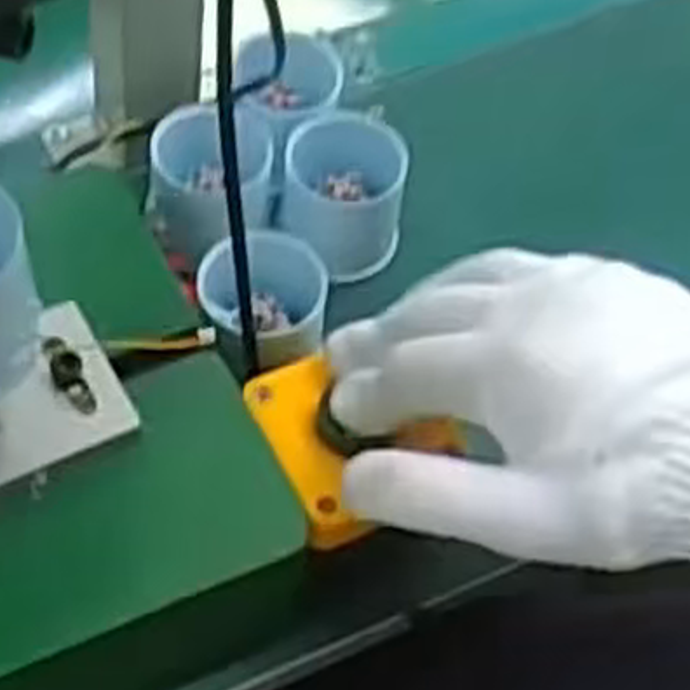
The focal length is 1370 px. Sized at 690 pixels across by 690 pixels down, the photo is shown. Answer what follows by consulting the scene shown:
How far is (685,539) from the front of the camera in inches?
16.73

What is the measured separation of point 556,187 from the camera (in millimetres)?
731

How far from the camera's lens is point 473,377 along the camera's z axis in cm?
43.8

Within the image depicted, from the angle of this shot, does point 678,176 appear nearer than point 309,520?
No

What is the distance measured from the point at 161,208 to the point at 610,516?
25.9cm

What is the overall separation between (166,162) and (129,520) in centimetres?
18.6

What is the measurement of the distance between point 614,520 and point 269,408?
0.459 ft

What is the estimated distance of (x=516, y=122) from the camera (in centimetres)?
71.0

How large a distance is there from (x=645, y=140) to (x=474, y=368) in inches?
13.39

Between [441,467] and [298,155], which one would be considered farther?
[298,155]

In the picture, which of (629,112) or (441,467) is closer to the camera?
(441,467)

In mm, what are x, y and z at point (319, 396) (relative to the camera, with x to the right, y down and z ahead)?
(-9, 19, 504)

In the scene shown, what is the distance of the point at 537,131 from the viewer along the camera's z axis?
0.718m

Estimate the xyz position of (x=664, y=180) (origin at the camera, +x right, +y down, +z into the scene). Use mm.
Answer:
(167, -85, 745)

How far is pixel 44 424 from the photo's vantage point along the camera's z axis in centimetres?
47.2

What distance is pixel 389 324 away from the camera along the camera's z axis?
1.603 ft

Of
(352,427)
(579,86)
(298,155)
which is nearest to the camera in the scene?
(352,427)

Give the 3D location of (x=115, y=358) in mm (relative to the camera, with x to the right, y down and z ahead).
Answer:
(-83, 5, 493)

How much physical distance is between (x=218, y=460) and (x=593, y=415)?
0.433ft

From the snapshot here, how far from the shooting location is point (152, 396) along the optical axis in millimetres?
484

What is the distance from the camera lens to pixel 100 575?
461 millimetres

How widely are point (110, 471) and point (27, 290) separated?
0.089 meters

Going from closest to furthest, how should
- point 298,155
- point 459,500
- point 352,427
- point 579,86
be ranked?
point 459,500 → point 352,427 → point 298,155 → point 579,86
